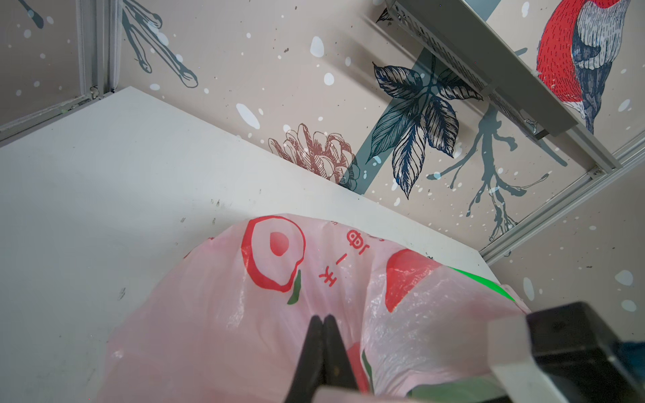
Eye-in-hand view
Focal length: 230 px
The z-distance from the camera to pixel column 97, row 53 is 415 millimeters.
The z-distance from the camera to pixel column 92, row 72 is 427 millimeters.
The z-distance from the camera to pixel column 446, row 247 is 719 millimeters.
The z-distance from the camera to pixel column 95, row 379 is 183 millimeters.
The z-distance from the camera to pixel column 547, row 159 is 647 millimeters.
